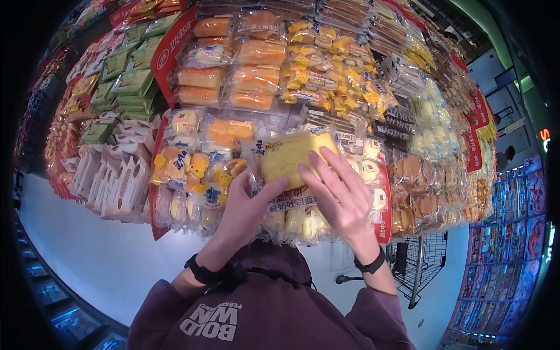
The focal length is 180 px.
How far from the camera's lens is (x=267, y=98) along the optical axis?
35.9cm

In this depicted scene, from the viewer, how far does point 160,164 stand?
281mm

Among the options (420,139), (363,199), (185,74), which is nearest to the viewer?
(363,199)

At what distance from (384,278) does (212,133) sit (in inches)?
17.51

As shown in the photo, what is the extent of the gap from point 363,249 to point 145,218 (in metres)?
0.433

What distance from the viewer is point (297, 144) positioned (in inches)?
9.33

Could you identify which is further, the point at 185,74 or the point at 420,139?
the point at 420,139

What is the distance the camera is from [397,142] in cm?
47.1

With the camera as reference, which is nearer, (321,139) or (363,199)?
(363,199)

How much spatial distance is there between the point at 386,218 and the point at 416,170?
16.0cm

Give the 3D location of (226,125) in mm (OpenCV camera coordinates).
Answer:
(-122, -111, 335)

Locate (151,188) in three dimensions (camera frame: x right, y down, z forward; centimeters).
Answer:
(-28.0, 1.7, 29.5)

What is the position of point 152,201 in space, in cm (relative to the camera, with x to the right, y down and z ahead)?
(-28.3, 4.4, 29.9)

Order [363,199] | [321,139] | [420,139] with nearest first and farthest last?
[363,199] → [321,139] → [420,139]

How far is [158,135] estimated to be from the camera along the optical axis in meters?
0.303

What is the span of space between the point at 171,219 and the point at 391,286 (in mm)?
493

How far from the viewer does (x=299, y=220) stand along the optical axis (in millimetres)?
391

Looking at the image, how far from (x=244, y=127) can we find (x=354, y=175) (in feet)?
0.734

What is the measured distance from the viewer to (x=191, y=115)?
1.023 feet

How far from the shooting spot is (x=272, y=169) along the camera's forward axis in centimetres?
22.9

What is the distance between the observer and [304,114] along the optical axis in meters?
0.395

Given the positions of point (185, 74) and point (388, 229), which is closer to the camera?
point (185, 74)

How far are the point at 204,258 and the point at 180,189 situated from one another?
7.21 inches
